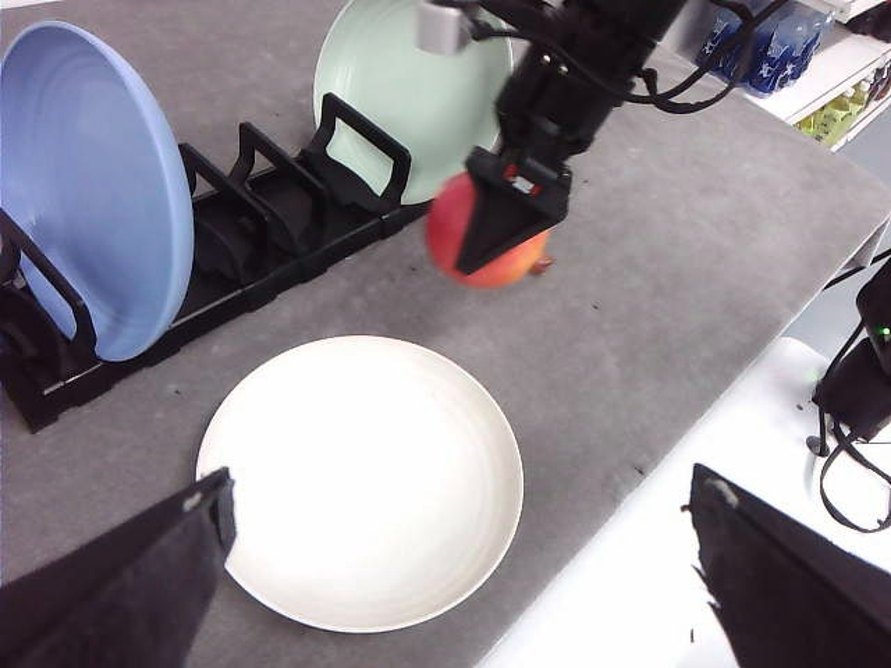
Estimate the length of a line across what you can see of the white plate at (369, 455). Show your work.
Actual span ≈ 19.9 cm
Opposite edges: (320, 342), (409, 624)
Apparent span = √((409 − 320)² + (624 − 342)²) = 296 px
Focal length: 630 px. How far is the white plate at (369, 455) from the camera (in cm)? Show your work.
Distance from the camera = focal length × actual span ÷ apparent span = 630 × 19.9 ÷ 296 = 42.4 cm
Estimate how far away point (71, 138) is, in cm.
41.5
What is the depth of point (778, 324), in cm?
60.7
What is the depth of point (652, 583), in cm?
42.2
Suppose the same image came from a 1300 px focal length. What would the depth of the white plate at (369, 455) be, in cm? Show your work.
Distance from the camera = focal length × actual span ÷ apparent span = 1300 × 19.9 ÷ 296 = 87.4 cm
